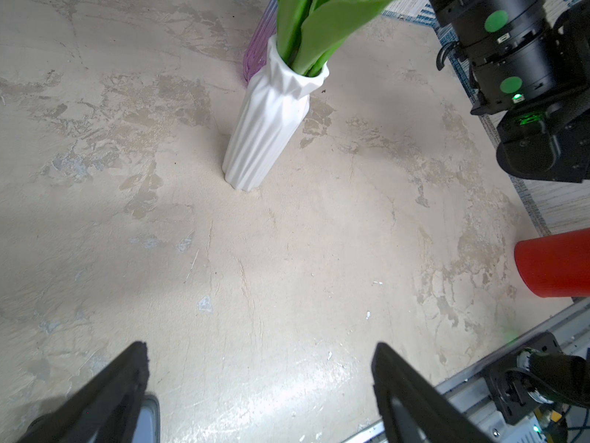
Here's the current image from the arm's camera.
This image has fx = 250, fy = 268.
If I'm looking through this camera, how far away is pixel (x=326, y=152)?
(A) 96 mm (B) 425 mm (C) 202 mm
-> (B)
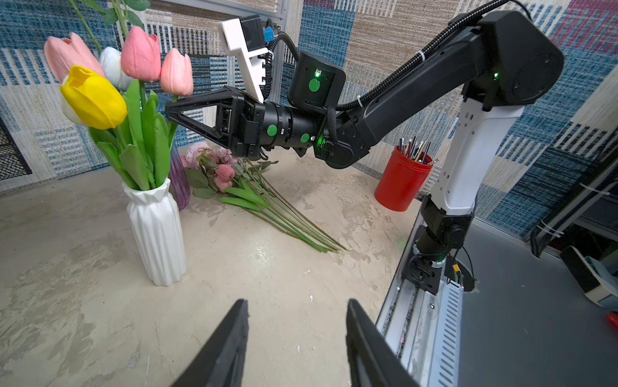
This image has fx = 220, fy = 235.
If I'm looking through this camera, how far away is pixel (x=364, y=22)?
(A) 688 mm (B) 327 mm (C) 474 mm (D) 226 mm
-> (A)
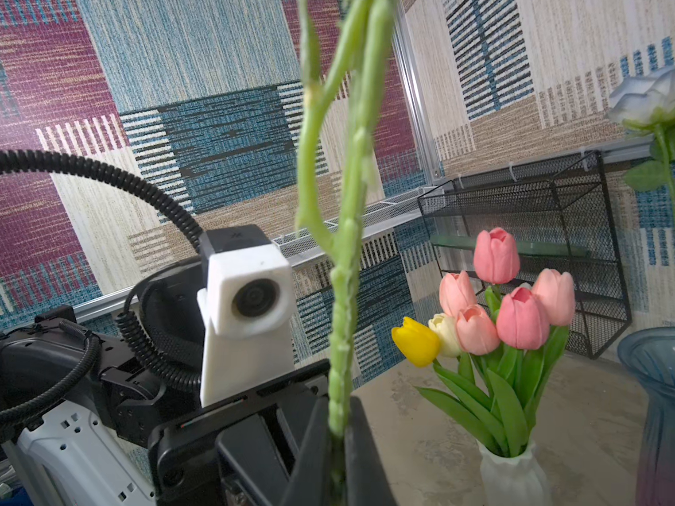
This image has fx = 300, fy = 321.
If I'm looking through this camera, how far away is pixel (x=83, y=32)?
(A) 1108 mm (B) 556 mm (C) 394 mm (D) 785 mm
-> (B)
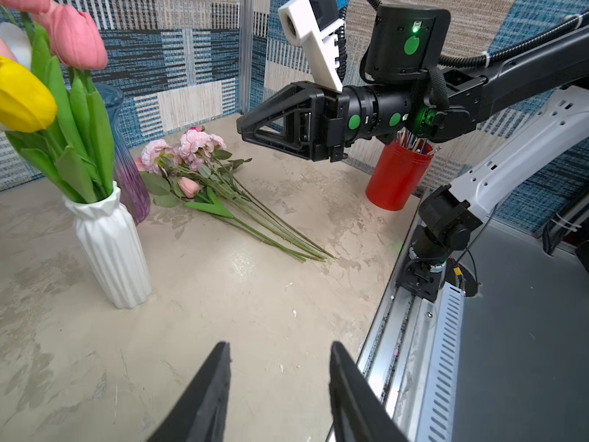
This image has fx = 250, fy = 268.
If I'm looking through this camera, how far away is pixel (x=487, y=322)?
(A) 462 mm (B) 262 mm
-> (A)
